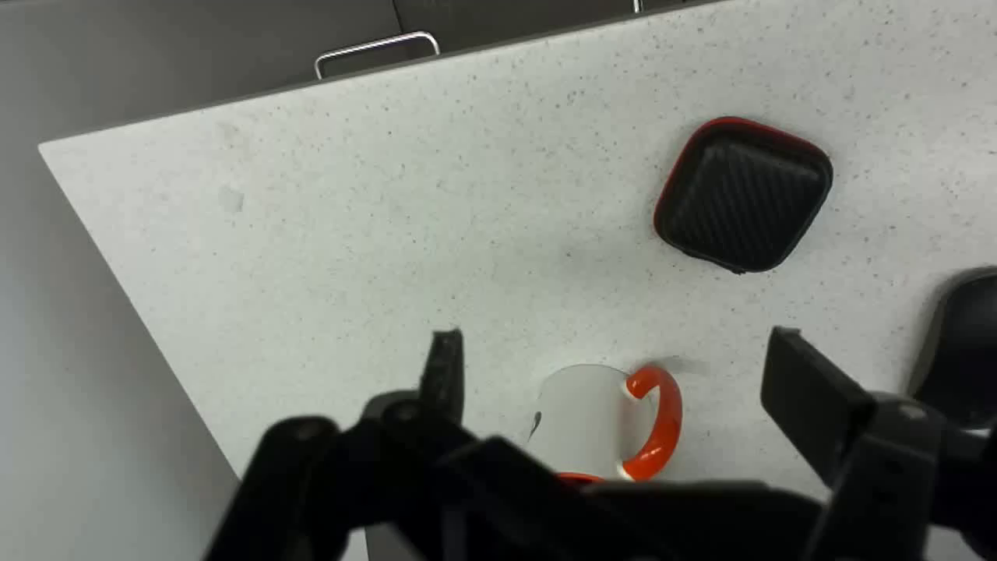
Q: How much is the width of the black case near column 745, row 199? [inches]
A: 2.8 in
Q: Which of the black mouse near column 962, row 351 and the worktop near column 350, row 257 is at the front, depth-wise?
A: The black mouse
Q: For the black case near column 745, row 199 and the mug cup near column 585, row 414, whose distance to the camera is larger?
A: The mug cup
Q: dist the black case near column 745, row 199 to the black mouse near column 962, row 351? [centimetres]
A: 15.8 cm
